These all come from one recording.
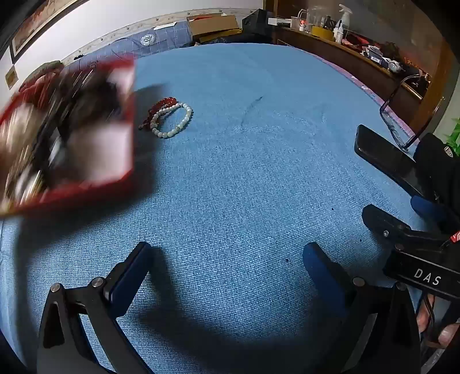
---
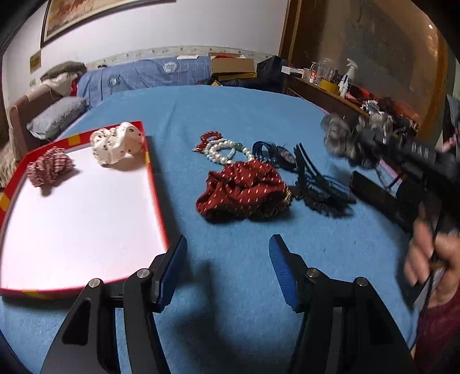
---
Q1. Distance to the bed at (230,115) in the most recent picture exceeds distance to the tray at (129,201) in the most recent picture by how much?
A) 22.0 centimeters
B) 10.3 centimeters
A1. A

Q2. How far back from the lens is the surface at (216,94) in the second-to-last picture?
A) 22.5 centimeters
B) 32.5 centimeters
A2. A

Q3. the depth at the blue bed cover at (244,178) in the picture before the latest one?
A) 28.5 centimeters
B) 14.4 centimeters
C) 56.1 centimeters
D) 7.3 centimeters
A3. B

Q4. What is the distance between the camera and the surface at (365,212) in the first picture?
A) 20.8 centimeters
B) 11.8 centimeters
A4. B

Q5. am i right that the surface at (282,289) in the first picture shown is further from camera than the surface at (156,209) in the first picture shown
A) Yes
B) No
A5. B

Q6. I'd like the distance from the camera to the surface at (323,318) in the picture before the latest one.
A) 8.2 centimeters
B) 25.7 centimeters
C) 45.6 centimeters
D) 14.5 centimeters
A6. A

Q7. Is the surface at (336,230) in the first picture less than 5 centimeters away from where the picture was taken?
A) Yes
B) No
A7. B

